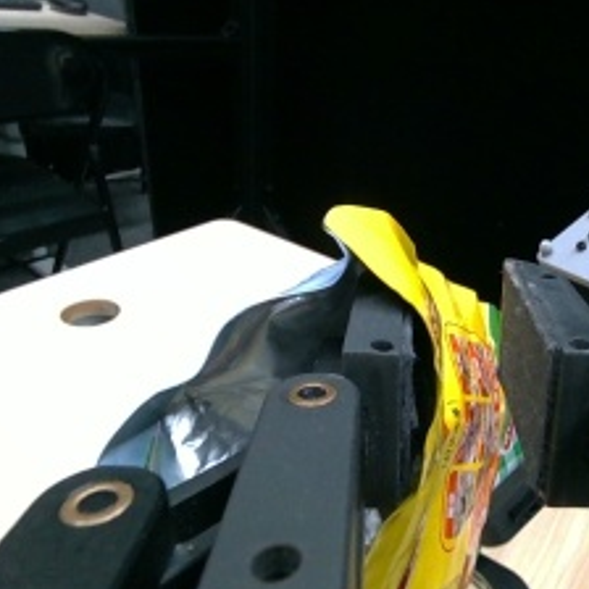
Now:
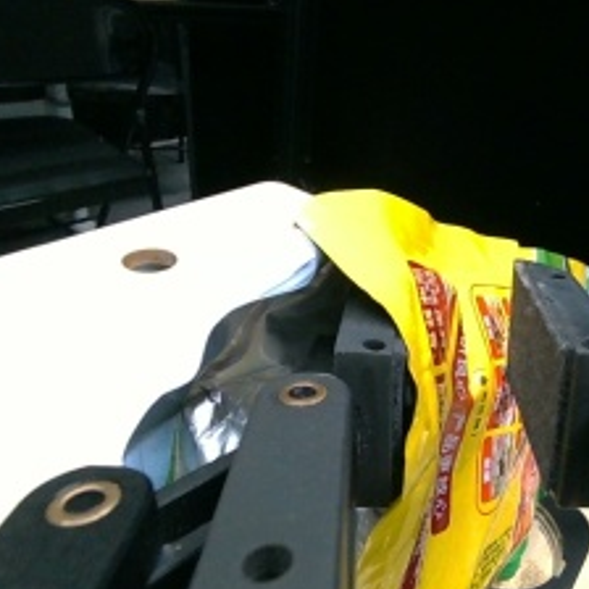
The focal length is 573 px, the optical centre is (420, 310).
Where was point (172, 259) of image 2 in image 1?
[115, 309]
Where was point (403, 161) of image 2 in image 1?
[364, 187]
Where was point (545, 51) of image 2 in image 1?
[496, 74]
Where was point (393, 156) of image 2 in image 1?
[353, 182]
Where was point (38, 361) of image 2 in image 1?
out of view
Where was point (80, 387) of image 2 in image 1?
[12, 454]
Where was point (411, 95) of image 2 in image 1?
[368, 122]
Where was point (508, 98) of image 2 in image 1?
[463, 122]
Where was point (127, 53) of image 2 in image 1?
[77, 90]
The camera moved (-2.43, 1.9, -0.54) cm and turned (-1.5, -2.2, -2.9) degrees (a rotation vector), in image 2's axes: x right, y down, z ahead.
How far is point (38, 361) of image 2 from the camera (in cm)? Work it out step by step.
Same point in image 1: out of view, so can't triangulate
Depth by eye ≈ 40.5 cm
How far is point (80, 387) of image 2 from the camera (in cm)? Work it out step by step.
Same point in image 1: (12, 454)
Lens distortion: small
With the camera's turn undone = (12, 454) rotated by (1.5, 2.2, 2.9) degrees = (40, 415)
Parallax in x = 40 - 80 = -40 px
Pixels from centre = 40 - 420 = -380 px
Depth = (focal length * move right - pixels from centre * move ahead) / parallax = (573 * (-2.43) - (-380) * (-0.54)) / (-40) = (-1392.39 - 205.2) / (-40) = -1597.59 / (-40) = 39.9 cm
